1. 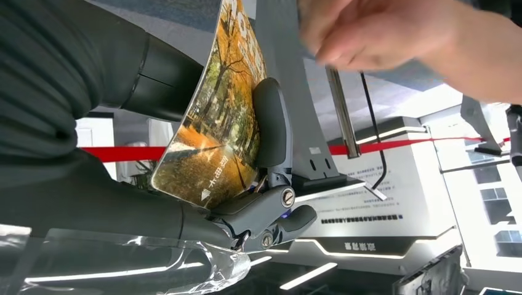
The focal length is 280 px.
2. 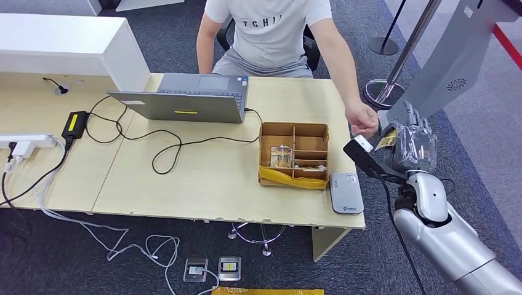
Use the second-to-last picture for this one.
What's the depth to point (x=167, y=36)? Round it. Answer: Roughly 166 cm.
